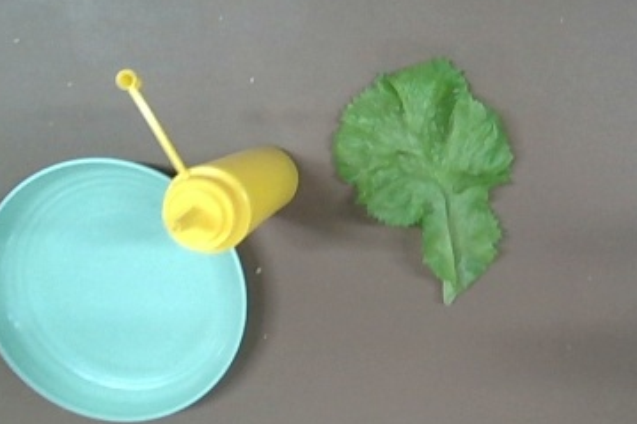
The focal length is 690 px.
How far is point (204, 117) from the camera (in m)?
0.492
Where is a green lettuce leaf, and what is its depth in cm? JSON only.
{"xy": [423, 149], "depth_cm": 48.2}
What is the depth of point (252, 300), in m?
0.521
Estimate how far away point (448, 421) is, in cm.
53.8
